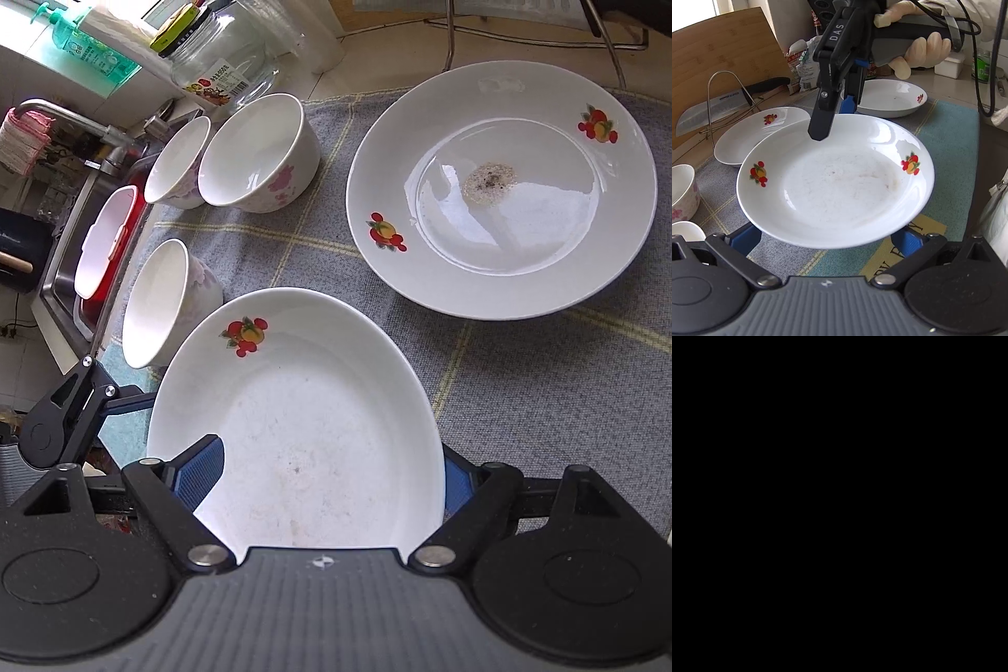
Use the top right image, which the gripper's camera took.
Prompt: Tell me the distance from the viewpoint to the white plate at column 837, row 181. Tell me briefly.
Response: The distance from the camera to the white plate at column 837, row 181 is 19.1 cm.

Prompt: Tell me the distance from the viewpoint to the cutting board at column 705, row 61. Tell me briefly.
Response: The distance from the camera to the cutting board at column 705, row 61 is 31.9 cm.

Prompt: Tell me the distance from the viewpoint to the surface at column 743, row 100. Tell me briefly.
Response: The distance from the camera to the surface at column 743, row 100 is 39.4 cm.

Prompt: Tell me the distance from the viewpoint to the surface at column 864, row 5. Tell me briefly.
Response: The distance from the camera to the surface at column 864, row 5 is 15.0 cm.

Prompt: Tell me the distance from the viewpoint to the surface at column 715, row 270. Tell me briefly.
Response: The distance from the camera to the surface at column 715, row 270 is 5.5 cm.

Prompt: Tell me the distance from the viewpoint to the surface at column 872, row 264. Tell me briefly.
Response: The distance from the camera to the surface at column 872, row 264 is 17.2 cm.

